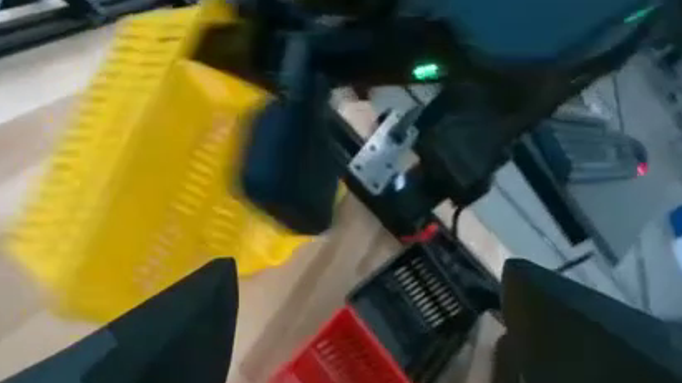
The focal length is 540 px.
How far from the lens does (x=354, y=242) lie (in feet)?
1.967

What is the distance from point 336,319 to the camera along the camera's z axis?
451 millimetres

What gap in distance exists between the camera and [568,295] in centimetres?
8.7

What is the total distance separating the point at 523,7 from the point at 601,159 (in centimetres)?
104.7

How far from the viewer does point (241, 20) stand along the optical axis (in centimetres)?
23.2

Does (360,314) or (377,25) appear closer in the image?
(377,25)

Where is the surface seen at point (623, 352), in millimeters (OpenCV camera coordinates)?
(37, 21, 71)

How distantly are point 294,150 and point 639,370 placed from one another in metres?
0.138

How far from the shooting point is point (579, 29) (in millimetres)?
132

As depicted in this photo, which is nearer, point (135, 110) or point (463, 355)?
point (135, 110)

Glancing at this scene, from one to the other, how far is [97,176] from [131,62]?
0.057m

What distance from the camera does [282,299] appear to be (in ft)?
1.612

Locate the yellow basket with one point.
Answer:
(146, 168)

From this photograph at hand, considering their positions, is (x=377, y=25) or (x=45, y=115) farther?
(x=45, y=115)

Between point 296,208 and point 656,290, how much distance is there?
410.6 cm

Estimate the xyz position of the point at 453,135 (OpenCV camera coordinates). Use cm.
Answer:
(11.6, -5.8, 55.9)

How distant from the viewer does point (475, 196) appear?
594 millimetres

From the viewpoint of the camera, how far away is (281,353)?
45.9 centimetres
